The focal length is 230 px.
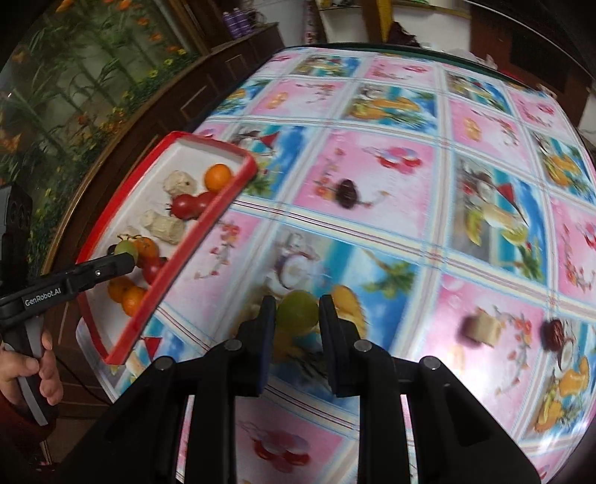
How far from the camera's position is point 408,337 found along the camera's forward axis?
142 mm

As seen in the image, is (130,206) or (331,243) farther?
(130,206)

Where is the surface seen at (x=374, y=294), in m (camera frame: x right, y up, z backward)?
(0.059, -0.037, -0.163)

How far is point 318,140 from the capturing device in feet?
0.819

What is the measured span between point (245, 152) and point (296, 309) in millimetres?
178

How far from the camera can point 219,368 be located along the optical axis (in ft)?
0.203

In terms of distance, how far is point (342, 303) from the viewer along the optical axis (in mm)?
167

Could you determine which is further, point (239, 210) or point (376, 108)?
point (376, 108)

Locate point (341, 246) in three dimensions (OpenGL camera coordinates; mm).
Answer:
(38, -1, -187)

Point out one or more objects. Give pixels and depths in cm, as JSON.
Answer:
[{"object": "beige chunk", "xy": [482, 327], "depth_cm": 10.8}, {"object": "dark fruit", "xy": [346, 193], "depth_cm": 19.1}]

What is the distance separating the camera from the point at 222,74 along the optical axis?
3.298 ft

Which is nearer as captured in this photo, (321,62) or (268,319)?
(268,319)

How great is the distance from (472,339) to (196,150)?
397 mm

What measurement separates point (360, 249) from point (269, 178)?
0.416 ft

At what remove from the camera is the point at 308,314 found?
0.432 ft

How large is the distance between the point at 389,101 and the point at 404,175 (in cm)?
15.0

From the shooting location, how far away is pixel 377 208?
0.192 metres

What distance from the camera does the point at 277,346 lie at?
0.165 meters
